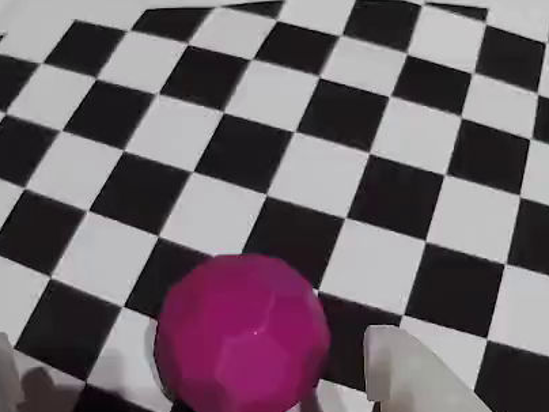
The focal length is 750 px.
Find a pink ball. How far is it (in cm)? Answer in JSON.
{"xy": [242, 331], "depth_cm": 13.1}
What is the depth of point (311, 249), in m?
0.175
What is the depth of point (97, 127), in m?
0.194
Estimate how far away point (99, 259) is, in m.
0.173
